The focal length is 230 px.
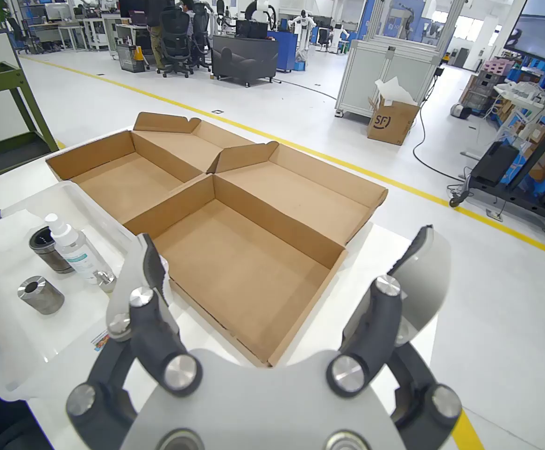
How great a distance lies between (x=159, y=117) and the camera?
64.1 centimetres

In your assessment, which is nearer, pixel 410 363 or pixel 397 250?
pixel 410 363

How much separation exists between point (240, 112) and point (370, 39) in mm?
1534

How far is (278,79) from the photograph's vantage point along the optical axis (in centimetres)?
351.0

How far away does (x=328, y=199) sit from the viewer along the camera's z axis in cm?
51.1

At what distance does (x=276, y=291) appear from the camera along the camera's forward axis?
0.38m

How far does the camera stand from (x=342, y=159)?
1867 millimetres

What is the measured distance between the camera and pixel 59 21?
375.0 cm

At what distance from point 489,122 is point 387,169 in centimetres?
292.5

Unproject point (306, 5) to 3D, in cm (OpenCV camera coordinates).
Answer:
(76.4, -498.7, 464.8)

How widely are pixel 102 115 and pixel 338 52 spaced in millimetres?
5700

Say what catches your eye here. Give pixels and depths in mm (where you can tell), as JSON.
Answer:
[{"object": "brown box", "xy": [394, 118], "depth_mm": 2001}, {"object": "spray bottle", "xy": [73, 254], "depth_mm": 310}, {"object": "clear bin", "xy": [100, 219]}]

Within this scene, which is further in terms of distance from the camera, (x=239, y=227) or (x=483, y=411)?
(x=483, y=411)

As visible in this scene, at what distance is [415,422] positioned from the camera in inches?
2.34

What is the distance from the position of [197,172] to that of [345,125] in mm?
2312

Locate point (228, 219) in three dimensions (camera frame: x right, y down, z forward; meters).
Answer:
(-0.098, -0.012, 0.487)

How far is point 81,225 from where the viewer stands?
1.447 feet

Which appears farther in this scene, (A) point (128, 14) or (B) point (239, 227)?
(A) point (128, 14)
